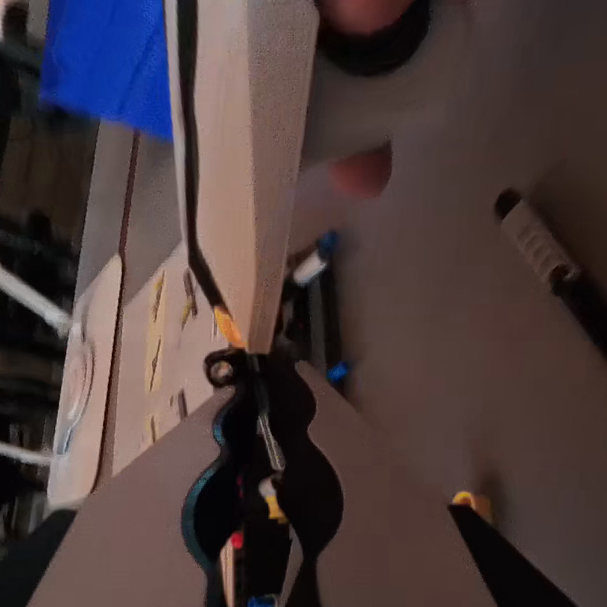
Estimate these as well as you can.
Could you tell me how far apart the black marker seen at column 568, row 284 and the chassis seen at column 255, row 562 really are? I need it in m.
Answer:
0.133
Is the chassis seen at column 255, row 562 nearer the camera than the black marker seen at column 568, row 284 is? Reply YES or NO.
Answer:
NO
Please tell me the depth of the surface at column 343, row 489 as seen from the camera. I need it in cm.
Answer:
9.5
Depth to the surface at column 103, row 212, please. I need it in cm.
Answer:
67.9
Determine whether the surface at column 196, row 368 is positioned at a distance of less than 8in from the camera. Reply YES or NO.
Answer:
NO
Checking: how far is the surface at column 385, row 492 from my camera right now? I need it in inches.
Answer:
3.7
